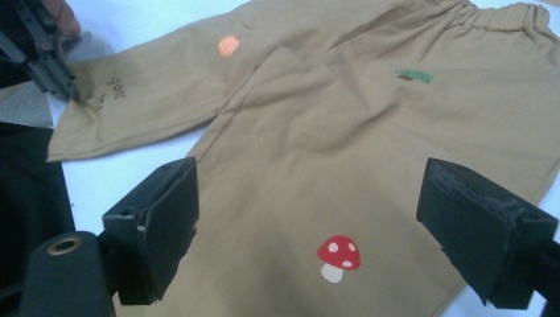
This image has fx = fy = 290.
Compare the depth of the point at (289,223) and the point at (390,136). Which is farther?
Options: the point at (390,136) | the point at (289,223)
the point at (390,136)
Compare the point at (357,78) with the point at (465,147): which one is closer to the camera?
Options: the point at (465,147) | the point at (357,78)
the point at (465,147)
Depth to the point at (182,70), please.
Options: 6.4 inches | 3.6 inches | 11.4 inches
11.4 inches
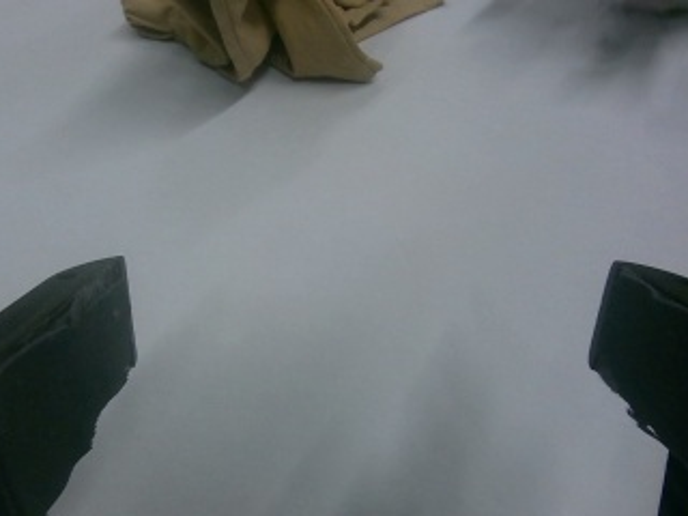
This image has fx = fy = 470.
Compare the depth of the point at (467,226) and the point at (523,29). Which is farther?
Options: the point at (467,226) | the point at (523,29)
the point at (523,29)
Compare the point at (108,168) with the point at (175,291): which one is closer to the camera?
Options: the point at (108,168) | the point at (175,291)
the point at (175,291)
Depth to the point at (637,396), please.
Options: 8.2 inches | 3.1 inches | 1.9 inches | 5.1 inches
3.1 inches
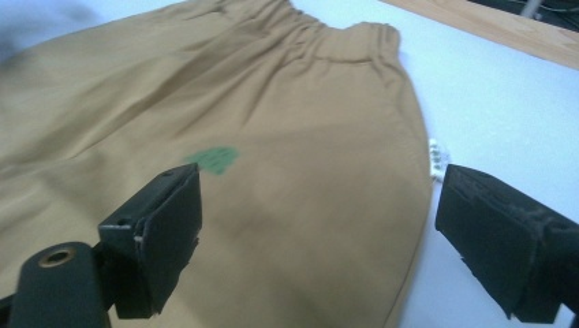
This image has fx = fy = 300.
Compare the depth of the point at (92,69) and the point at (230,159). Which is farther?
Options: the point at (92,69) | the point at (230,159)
the point at (92,69)
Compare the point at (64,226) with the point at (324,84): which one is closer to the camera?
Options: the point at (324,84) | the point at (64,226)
the point at (64,226)
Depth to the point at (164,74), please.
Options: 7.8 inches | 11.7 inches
7.8 inches
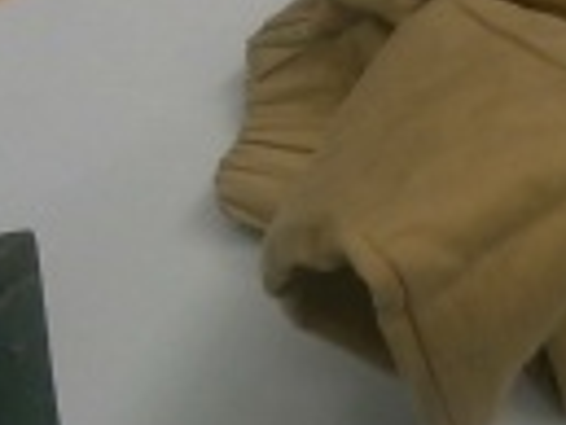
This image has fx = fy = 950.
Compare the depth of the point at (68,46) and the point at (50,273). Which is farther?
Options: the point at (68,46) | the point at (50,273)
the point at (68,46)
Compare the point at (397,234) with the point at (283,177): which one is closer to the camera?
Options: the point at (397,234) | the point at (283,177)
the point at (397,234)
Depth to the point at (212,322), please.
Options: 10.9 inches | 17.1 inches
10.9 inches
